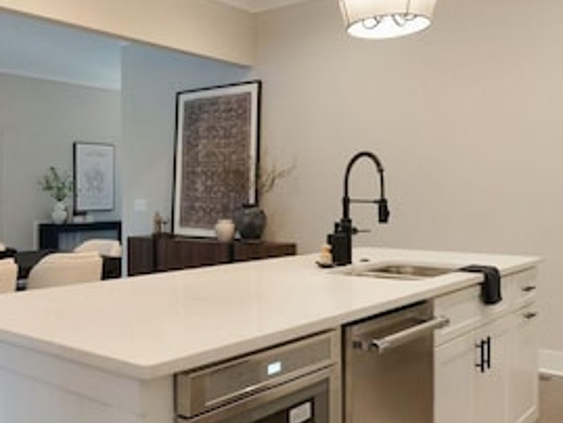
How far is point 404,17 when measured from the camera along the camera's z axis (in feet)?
9.15

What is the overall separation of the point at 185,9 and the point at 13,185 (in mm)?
4040

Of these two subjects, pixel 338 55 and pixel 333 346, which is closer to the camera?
pixel 333 346

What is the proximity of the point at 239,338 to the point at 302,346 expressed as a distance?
0.25 meters

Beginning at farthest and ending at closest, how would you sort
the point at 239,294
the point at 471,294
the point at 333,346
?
the point at 471,294 → the point at 239,294 → the point at 333,346

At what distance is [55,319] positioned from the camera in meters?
1.48

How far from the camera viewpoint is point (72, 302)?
1.73 m

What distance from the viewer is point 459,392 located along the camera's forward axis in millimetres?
2509

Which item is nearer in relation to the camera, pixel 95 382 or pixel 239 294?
pixel 95 382

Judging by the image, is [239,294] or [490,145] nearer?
[239,294]

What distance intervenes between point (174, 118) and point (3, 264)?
10.2 feet

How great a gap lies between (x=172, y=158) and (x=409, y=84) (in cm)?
228

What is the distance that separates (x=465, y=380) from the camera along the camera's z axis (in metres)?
2.56

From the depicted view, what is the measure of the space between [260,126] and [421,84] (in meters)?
1.40

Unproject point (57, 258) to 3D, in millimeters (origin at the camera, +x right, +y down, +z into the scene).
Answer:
(-1371, 293, 3594)

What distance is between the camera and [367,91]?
5201 millimetres

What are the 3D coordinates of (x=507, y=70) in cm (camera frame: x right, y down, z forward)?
(148, -98, 470)

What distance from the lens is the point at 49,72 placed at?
7751mm

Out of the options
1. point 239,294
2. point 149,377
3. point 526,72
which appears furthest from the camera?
point 526,72

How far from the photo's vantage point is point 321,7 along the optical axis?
5.36 metres

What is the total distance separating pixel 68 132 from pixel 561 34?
607 cm

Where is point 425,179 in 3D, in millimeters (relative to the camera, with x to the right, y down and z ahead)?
(1010, -249, 4983)

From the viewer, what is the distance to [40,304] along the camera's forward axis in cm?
166
